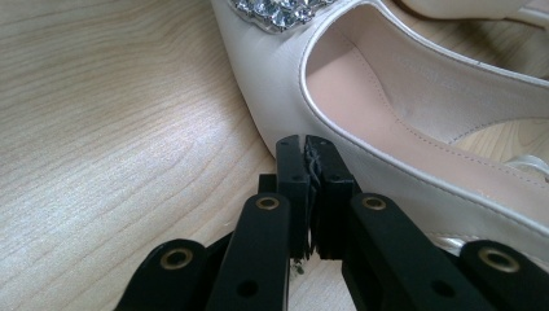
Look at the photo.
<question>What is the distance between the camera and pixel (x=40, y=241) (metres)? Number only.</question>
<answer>0.094</answer>
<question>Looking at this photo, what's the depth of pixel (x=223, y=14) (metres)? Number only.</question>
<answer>0.113</answer>
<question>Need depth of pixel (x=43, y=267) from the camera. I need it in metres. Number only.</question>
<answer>0.092</answer>
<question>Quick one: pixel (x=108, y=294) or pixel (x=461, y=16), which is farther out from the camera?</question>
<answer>pixel (x=461, y=16)</answer>
